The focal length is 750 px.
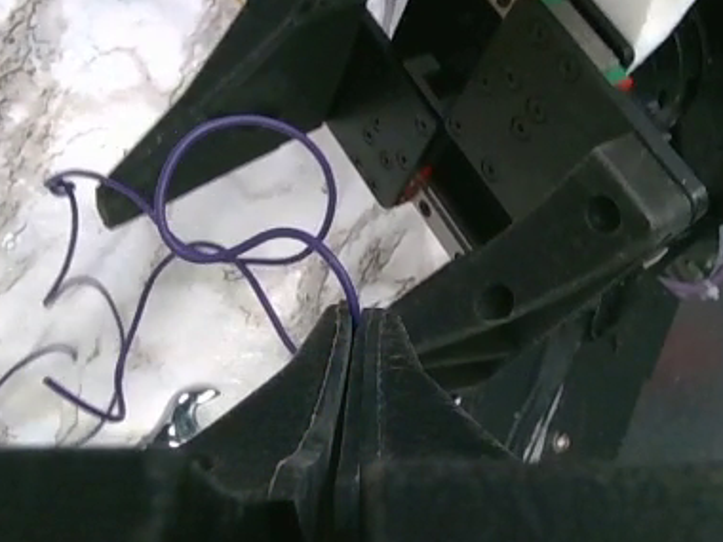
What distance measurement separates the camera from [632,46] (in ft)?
0.512

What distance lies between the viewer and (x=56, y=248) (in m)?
0.342

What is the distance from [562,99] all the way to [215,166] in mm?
109

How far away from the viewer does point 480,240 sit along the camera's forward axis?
0.222 m

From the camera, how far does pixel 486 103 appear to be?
17.9cm

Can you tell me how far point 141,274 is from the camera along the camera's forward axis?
357mm

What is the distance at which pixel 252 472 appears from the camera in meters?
0.071

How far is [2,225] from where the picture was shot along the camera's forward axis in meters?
0.333

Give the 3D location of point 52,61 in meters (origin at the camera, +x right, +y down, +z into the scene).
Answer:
(-0.145, -0.098, 0.350)

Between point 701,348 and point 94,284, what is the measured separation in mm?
400

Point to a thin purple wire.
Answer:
(246, 193)

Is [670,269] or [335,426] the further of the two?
[670,269]

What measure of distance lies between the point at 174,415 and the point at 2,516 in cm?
33.2

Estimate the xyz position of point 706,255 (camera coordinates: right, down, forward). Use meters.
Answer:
(0.248, -0.011, 0.523)

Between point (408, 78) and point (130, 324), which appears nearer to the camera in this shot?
point (408, 78)

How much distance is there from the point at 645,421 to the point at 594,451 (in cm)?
4.9

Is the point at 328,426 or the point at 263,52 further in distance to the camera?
the point at 263,52

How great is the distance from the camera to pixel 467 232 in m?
0.224
